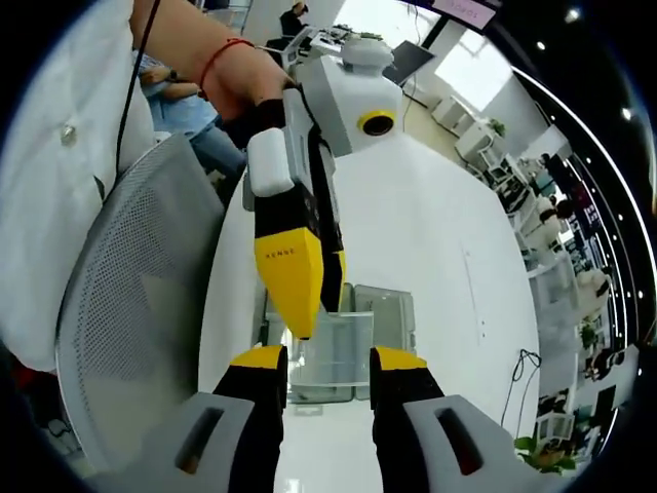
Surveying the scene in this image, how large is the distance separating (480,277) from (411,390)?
1.939ft

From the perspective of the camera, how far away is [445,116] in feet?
10.942

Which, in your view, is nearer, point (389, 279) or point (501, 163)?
point (389, 279)

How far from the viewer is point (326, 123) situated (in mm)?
124

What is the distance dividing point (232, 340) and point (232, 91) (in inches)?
10.56

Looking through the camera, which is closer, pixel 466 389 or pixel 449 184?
pixel 466 389

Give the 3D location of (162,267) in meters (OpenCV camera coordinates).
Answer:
(-0.201, 0.020, 0.205)

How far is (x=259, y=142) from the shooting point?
0.295 feet

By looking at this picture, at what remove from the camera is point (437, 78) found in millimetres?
3036

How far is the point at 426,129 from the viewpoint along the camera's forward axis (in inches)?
116.75

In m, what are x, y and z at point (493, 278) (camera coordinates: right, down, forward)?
(0.508, 0.087, 0.530)

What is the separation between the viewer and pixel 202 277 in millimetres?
275

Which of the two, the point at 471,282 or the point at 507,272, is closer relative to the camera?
the point at 471,282

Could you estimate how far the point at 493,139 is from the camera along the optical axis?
2.362m

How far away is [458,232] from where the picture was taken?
0.540 m

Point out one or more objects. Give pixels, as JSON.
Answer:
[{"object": "clear divider", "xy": [337, 348]}]

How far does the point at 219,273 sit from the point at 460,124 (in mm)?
4984

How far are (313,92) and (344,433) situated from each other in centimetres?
37.7
